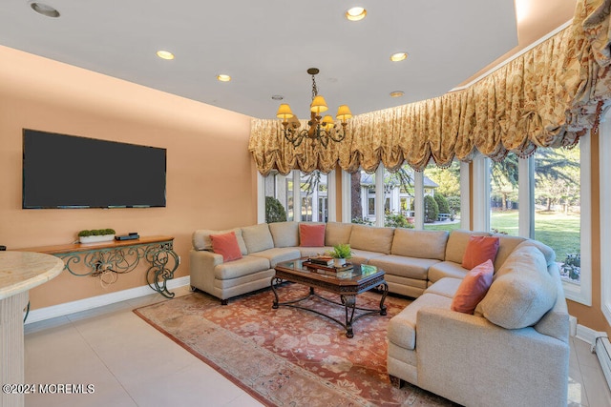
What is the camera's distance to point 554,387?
5.12 feet

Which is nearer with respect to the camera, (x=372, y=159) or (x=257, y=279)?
(x=257, y=279)

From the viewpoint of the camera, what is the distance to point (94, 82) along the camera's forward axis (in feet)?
12.0

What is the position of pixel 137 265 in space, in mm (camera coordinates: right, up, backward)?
(-2348, -870, -4031)

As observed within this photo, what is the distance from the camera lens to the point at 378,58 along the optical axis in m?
2.96

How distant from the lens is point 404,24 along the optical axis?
2.38 meters

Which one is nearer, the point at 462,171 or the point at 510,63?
the point at 510,63

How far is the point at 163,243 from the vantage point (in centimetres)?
394

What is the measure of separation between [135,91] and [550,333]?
197 inches

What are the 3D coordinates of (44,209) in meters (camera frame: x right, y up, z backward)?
(-2.93, -0.06, -3.23)

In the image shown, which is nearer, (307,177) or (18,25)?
(18,25)

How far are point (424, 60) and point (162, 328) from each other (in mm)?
3940

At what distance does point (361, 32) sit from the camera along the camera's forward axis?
8.20ft

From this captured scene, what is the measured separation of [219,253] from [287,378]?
219 cm

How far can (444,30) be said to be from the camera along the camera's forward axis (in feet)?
8.11

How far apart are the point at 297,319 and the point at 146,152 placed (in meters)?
3.03

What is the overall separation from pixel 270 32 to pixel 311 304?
119 inches

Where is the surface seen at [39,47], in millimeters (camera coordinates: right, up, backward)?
(-2576, 1517, -2787)

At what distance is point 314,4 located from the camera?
6.98 ft

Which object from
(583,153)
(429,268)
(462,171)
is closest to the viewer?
(583,153)

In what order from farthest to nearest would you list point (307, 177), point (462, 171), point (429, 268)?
point (307, 177), point (462, 171), point (429, 268)

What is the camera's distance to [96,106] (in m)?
3.66

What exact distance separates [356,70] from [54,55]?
10.4 feet
